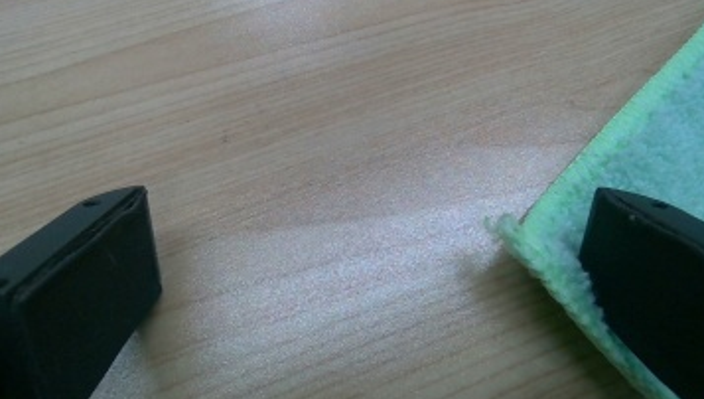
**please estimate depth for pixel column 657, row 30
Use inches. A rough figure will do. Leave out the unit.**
5

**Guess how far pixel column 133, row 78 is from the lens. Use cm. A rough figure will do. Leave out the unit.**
12

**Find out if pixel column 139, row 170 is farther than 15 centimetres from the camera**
Nope

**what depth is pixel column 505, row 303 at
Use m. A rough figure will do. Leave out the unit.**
0.09

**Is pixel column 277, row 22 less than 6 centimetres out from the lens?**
Nope

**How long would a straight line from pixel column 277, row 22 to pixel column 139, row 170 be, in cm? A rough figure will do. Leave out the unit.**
6

